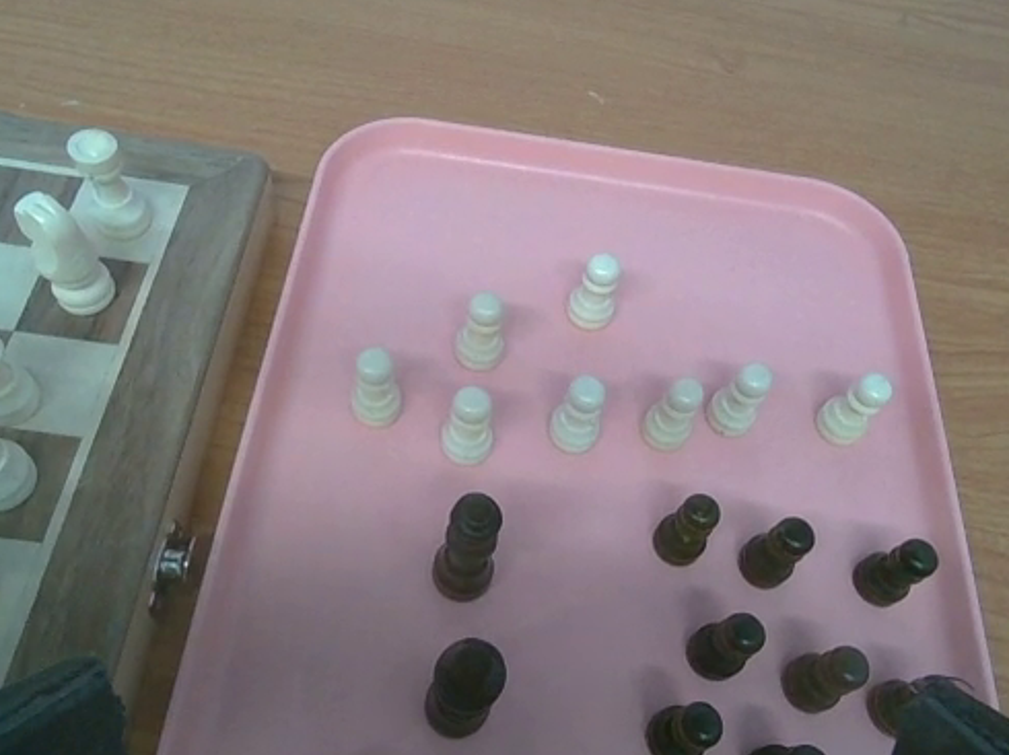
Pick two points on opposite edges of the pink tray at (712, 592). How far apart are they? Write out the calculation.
Physical span ≈ 22.0 cm
Edge pixels: (222, 517), (983, 634)
Apparent span = √((983 - 222)² + (634 - 517)²) = 770 px
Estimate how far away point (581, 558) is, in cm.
24.1
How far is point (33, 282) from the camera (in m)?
0.239
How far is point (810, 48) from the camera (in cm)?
37.7
